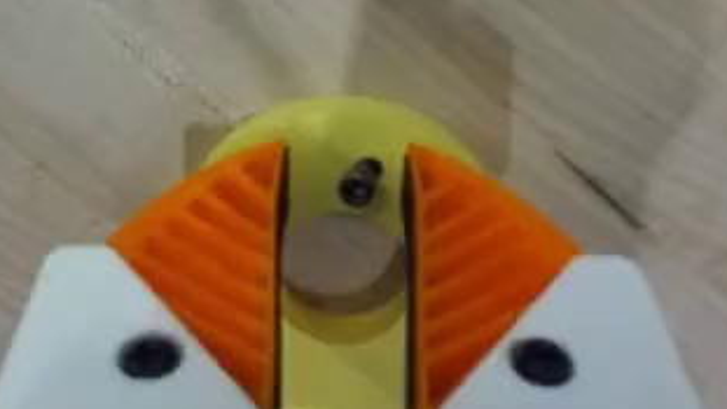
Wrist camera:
1. So how far away from us is the tiny screw at (361, 183) in this picture?
It's roughly 8.3 inches from the lens.
2. If I'm looking through this camera, how far away is the point at (113, 82)?
Around 8.5 inches.
3. How far is the point at (307, 78) from me, looking through this camera?
8.5 inches, roughly.
4. Find the depth of the point at (445, 96).
About 8.5 inches from the camera.
